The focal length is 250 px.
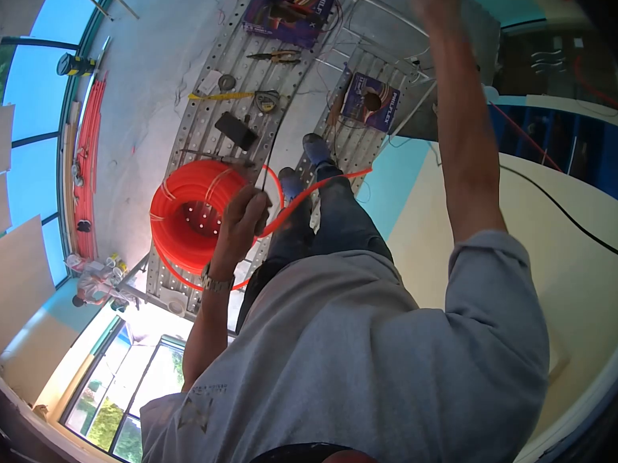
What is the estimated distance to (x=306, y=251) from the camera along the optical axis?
1.699ft

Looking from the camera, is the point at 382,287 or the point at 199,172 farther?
the point at 199,172

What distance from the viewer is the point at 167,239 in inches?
30.30

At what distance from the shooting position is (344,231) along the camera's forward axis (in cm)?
57.6

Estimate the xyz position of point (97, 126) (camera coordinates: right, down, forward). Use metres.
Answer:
(-2.887, -1.515, 2.186)

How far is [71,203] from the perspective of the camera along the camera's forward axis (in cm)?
240.3

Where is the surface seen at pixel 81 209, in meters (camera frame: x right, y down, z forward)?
(-3.515, -0.373, 2.558)

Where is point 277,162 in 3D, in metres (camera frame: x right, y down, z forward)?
(-0.338, -0.769, 2.615)

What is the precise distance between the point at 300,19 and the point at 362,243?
2.488ft

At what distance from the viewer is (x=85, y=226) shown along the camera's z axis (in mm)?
2581

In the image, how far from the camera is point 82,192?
2.48m

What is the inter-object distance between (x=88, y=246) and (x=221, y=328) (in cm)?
416.1

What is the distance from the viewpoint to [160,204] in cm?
72.4

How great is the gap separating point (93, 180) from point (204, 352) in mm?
3675

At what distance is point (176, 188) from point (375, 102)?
102.7 centimetres

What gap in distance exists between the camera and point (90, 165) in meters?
2.35

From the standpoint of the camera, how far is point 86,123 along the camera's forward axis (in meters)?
2.07

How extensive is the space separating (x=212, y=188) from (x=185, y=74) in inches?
95.36

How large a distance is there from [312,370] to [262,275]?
297mm

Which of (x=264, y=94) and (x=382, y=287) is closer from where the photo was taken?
(x=382, y=287)
